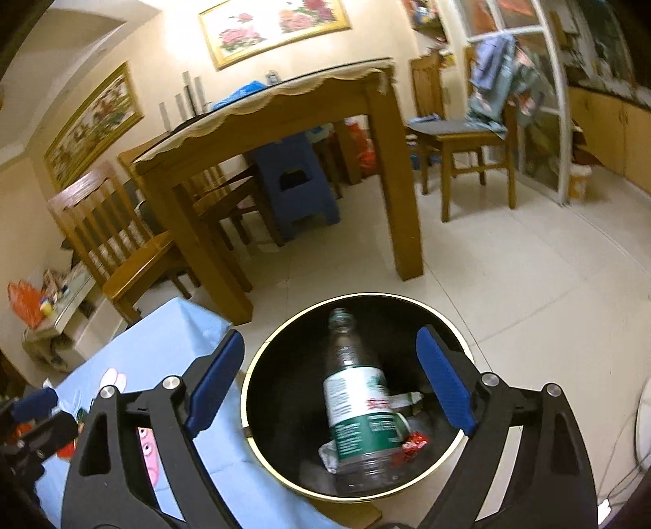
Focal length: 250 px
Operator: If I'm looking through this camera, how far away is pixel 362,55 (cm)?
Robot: About 154.6 cm.
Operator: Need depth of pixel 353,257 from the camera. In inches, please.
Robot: About 44.8 in.
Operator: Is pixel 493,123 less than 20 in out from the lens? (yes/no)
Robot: No.
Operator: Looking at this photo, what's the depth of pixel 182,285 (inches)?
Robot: About 47.6 in.
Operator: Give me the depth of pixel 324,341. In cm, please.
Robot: About 31.5 cm.
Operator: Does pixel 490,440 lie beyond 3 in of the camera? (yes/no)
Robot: No.
